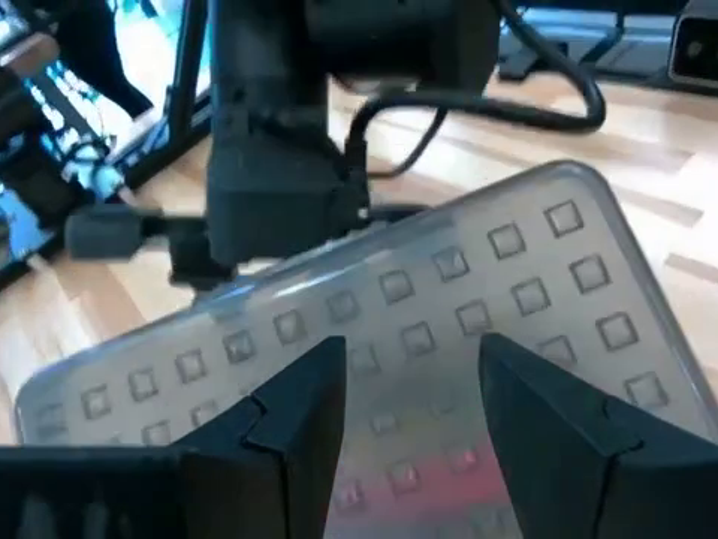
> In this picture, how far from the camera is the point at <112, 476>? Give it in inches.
1.4 in
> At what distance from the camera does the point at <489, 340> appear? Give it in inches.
4.0 in
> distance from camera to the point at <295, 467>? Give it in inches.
2.5 in
